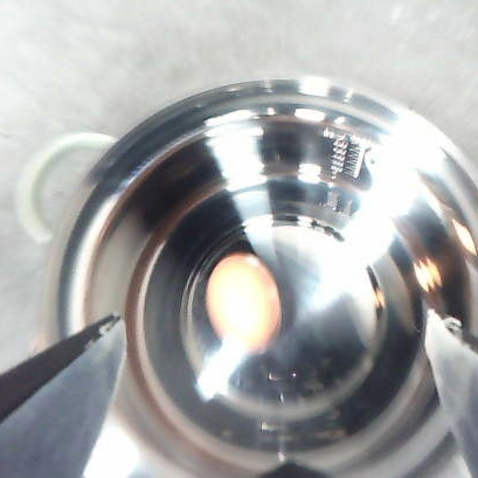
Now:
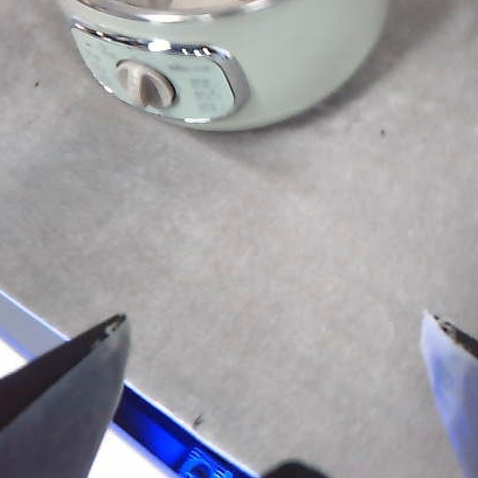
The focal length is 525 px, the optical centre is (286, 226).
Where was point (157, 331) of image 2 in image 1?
out of view
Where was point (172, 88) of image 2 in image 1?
out of view
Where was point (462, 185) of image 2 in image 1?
out of view
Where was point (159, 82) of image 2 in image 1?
out of view
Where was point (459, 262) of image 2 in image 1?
out of view
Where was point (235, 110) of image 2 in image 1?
out of view
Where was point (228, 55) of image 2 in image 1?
out of view
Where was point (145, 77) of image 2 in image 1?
out of view
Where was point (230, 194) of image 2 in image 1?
out of view
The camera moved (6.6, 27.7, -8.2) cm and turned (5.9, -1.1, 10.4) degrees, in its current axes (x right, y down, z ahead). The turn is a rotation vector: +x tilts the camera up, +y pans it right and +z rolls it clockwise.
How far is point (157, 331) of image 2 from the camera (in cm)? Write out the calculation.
Same point in image 1: out of view, so can't triangulate
Depth ≈ 36.8 cm
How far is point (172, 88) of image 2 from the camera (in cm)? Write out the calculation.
Same point in image 1: out of view, so can't triangulate
Depth ≈ 33.9 cm
